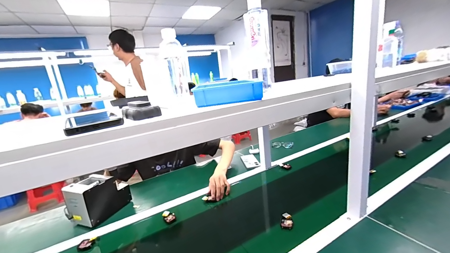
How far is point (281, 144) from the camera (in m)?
1.32
